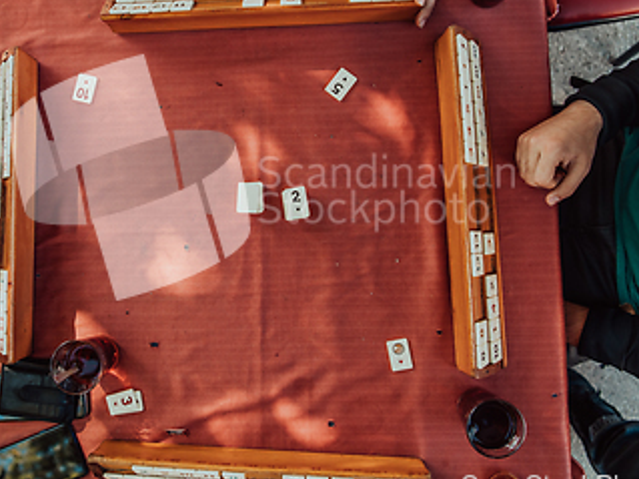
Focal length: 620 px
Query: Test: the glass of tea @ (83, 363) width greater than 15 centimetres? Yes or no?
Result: no
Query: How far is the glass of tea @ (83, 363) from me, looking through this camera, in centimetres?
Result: 75.3 centimetres
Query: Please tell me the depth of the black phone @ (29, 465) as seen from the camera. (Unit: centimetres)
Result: 78.5 centimetres
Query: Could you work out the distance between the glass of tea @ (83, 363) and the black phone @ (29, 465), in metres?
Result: 0.162 metres
